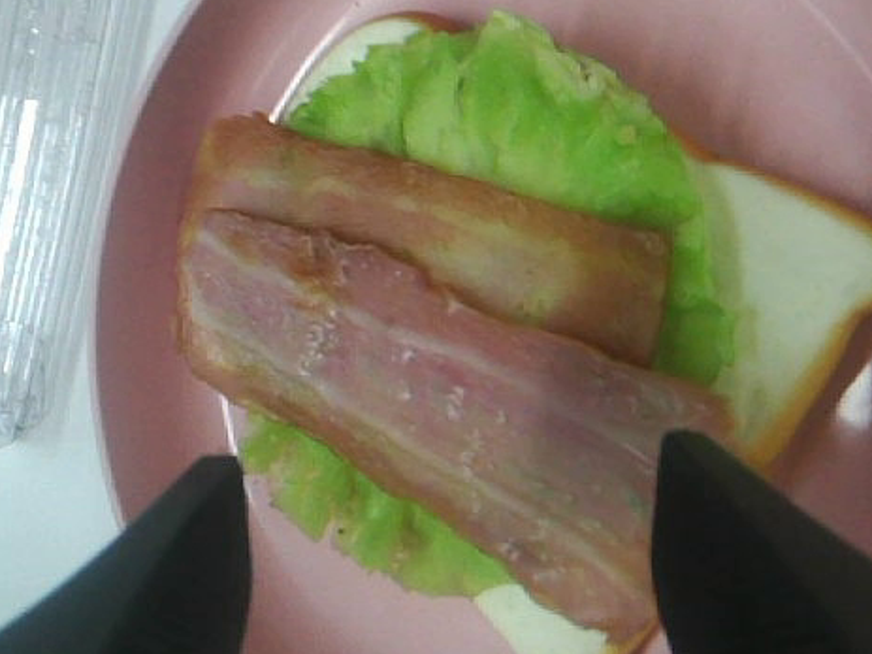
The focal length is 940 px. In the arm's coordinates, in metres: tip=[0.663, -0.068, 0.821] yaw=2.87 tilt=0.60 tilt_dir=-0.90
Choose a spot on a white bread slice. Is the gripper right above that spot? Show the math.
White bread slice: at (791, 272)
Spot straight below the gripper: (572, 438)
Error right in the picture ~ 0.034 m
Error up in the picture ~ 0.029 m
Picture right, in the arm's axes = (cos(yaw), sin(yaw)) = (cos(2.87), sin(2.87)) = (-0.963, 0.268)
Picture up, in the arm's axes = (-sin(yaw), cos(yaw)) = (-0.268, -0.963)
Move = error right * picture right + error up * picture up = 0.034 * (-0.963, 0.268) + 0.029 * (-0.268, -0.963) = (-0.041, -0.019) m
Goal = tip + move = (0.663, -0.068) + (-0.041, -0.019) = (0.622, -0.087) m
Length of the move = sqrt((-0.041)**2 + (-0.019)**2) = 0.045 m
Lined up (within 0.02 m)? 0.045 >= 0.02, so no
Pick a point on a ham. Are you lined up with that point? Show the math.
Ham: at (452, 394)
Spot straight below the gripper: (572, 438)
Error right in the picture ~ -0.025 m
Error up in the picture ~ 0.005 m
Picture right, in the arm's axes = (cos(yaw), sin(yaw)) = (cos(2.87), sin(2.87)) = (-0.963, 0.268)
Picture up, in the arm's axes = (-sin(yaw), cos(yaw)) = (-0.268, -0.963)
Move = error right * picture right + error up * picture up = -0.025 * (-0.963, 0.268) + 0.005 * (-0.268, -0.963) = (0.023, -0.012) m
Goal = tip + move = (0.663, -0.068) + (0.023, -0.012) = (0.686, -0.080) m
Length of the move = sqrt(0.023**2 + (-0.012)**2) = 0.026 m
Lined up (within 0.02 m)? 0.026 >= 0.02, so no
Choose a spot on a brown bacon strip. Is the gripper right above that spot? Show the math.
Brown bacon strip: at (452, 219)
Spot straight below the gripper: (572, 438)
Error right in the picture ~ -0.030 m
Error up in the picture ~ 0.039 m
Picture right, in the arm's axes = (cos(yaw), sin(yaw)) = (cos(2.87), sin(2.87)) = (-0.963, 0.268)
Picture up, in the arm's axes = (-sin(yaw), cos(yaw)) = (-0.268, -0.963)
Move = error right * picture right + error up * picture up = -0.030 * (-0.963, 0.268) + 0.039 * (-0.268, -0.963) = (0.018, -0.046) m
Goal = tip + move = (0.663, -0.068) + (0.018, -0.046) = (0.681, -0.114) m
Length of the move = sqrt(0.018**2 + (-0.046)**2) = 0.049 m
Lined up (within 0.02 m)? 0.049 >= 0.02, so no
